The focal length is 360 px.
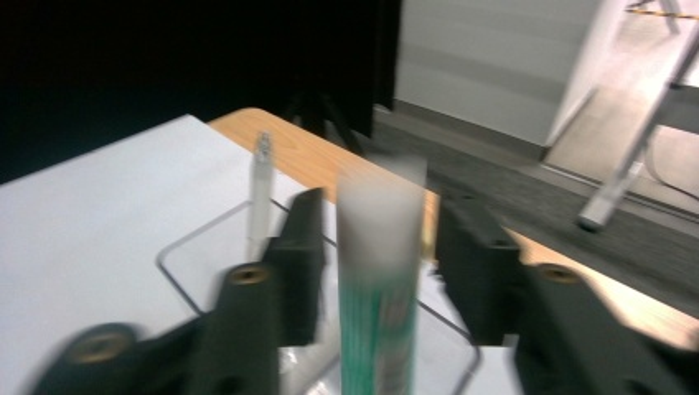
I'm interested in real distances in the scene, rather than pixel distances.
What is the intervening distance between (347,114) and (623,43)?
259.4 centimetres

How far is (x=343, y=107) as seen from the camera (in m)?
1.398

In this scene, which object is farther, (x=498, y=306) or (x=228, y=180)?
(x=228, y=180)

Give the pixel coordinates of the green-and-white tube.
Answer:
(376, 280)

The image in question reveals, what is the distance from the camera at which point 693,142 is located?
161.9 cm

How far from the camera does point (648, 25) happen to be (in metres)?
3.033

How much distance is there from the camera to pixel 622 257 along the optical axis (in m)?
1.120

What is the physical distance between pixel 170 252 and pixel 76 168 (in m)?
0.195

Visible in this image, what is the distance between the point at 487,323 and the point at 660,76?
295.8cm

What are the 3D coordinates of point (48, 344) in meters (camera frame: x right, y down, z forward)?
(-0.197, 0.098, 0.234)

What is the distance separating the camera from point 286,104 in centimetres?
135.3

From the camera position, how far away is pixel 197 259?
0.945ft

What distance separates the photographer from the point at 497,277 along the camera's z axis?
0.071 m

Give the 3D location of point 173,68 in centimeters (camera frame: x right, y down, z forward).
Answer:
(-44.9, -33.0, 91.4)

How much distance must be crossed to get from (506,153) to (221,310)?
168.8 centimetres

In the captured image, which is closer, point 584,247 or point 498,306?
point 498,306

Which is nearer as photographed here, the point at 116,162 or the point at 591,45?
the point at 116,162

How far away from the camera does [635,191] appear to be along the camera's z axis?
136.2cm
